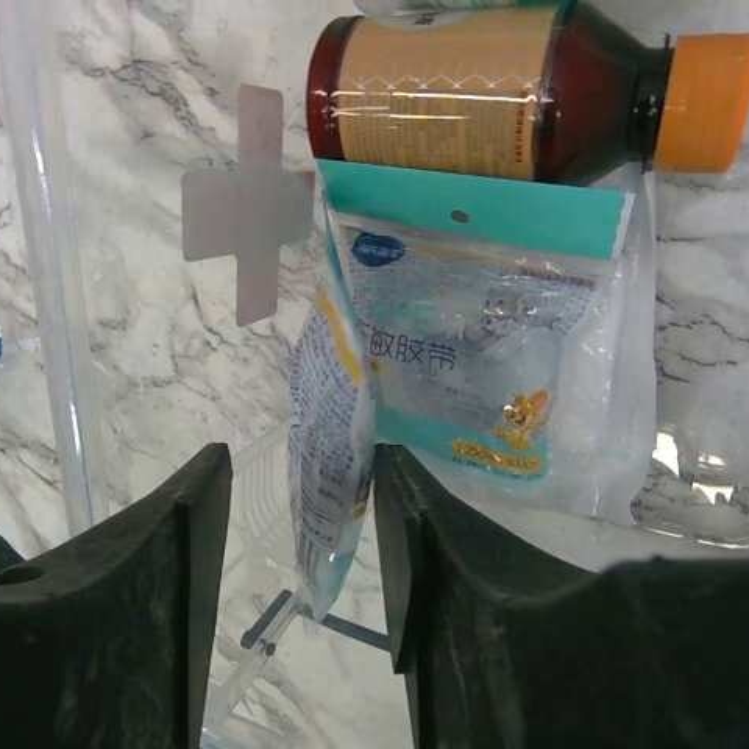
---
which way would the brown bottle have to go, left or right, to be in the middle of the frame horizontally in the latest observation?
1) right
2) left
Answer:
2
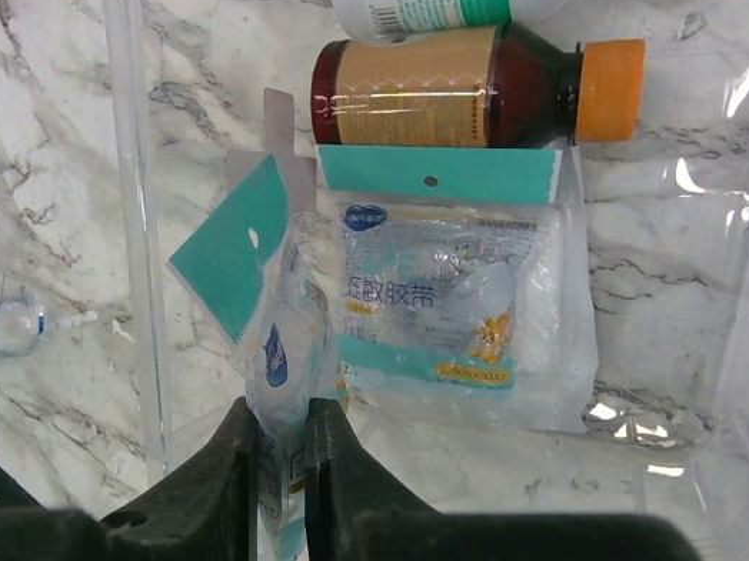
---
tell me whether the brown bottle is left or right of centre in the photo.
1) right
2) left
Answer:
1
